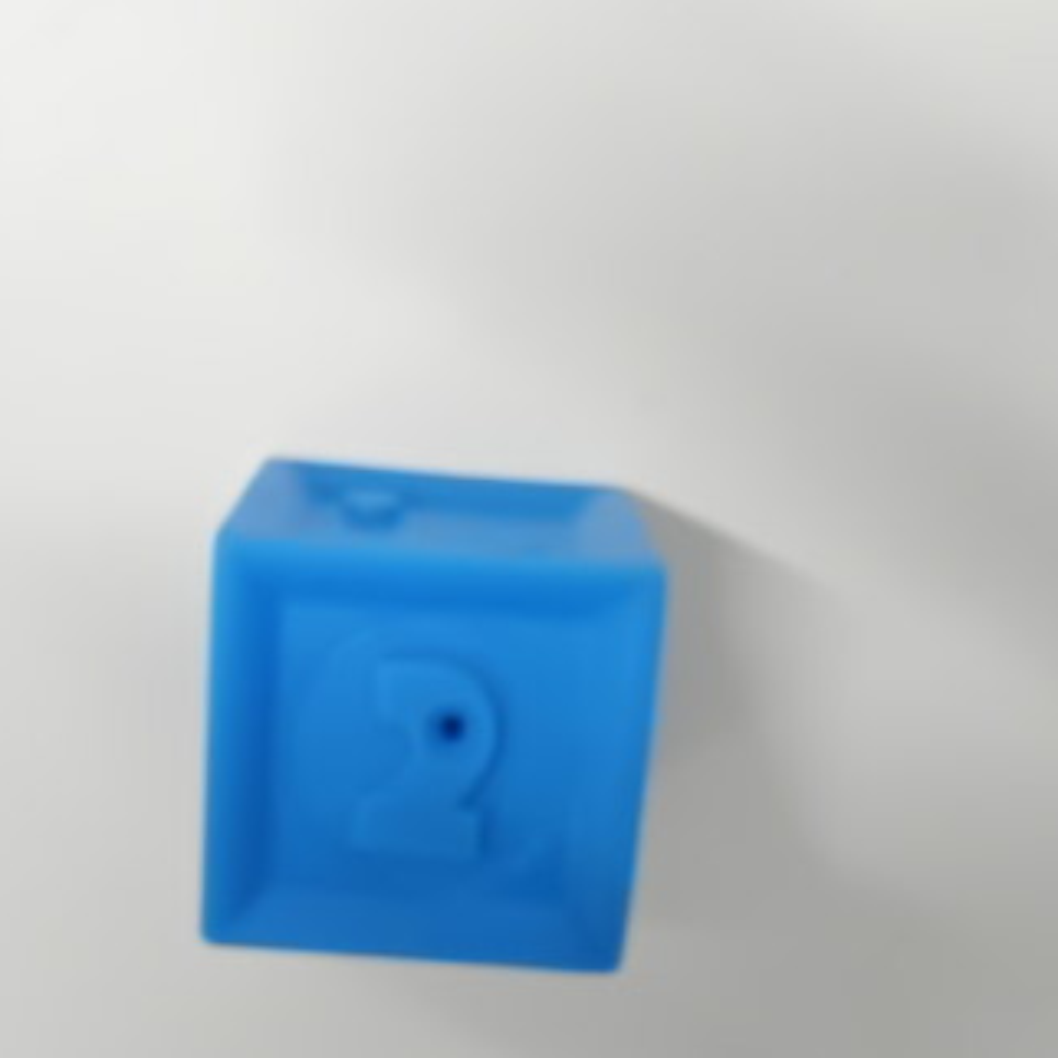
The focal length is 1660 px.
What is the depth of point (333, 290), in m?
0.235
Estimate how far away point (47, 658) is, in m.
0.249
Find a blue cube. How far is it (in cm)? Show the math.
Pixel: (438, 645)
Edge pixels: (210, 698), (649, 732)
Span in the image = sqrt((649 - 210)^2 + (732 - 698)^2) = 440 px
Real span ≈ 5.2 cm
Depth = focal length * real span / span in the image = 1660 * 5.2 / 440 = 19.6 cm
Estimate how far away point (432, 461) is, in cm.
24.2
